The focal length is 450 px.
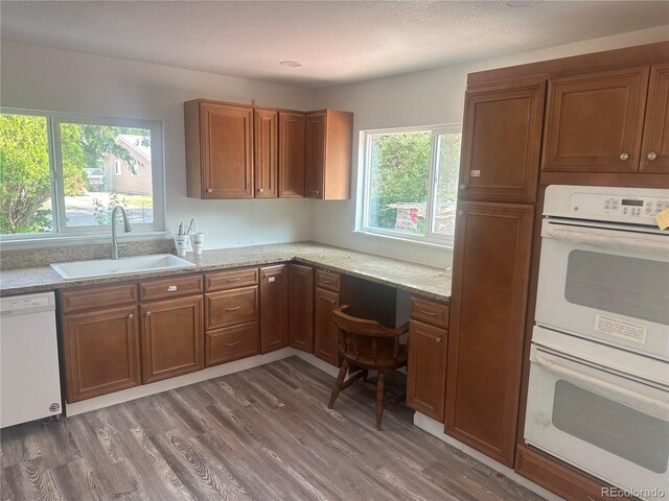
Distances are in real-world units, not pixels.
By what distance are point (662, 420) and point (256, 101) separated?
357 cm

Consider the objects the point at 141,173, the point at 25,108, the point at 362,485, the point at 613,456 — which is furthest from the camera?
the point at 141,173

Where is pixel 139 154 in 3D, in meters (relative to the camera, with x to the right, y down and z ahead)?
(-1.52, -0.74, 3.49)

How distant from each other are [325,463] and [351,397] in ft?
2.53

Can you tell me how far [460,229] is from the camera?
8.00 ft

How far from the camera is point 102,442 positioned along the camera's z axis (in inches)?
104

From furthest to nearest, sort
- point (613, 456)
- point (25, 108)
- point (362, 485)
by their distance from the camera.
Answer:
point (25, 108), point (362, 485), point (613, 456)

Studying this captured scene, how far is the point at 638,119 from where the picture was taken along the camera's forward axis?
1786 millimetres

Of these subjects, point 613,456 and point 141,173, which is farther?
point 141,173

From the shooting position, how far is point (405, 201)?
3.67m

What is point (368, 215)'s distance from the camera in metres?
4.03

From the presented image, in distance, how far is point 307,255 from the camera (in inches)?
146

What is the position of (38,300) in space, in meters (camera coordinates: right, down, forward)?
(-1.71, 0.29, 2.58)

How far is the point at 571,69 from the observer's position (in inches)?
77.7

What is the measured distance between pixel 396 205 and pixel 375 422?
5.68 feet

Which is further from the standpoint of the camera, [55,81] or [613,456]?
[55,81]

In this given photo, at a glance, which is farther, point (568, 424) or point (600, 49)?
point (600, 49)

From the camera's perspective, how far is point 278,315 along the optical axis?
3721 millimetres

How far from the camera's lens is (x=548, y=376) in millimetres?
2131

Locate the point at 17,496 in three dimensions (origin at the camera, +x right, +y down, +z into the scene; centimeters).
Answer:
(-153, 119, 217)

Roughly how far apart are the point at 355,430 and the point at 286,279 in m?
1.38

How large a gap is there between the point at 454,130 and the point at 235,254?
77.3 inches

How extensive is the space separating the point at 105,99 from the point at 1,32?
27.7 inches
